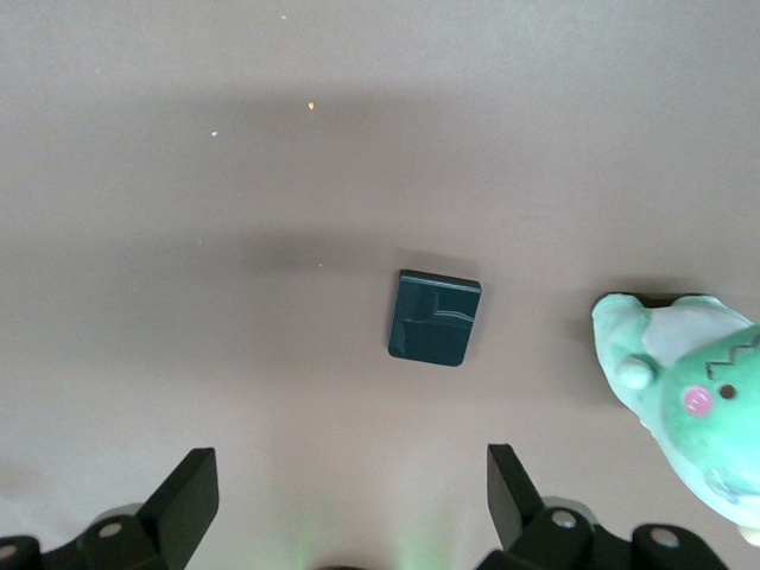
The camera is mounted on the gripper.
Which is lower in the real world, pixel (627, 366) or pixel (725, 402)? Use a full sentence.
The one that's lower is pixel (627, 366).
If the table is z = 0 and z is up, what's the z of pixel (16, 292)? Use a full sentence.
Pixel (16, 292) is 0.0 in above the table.
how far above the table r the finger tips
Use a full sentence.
To bring its tips level with the table, the hand must descend 9.8 in.
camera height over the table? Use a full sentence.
The lens's height over the table is 14.5 in.
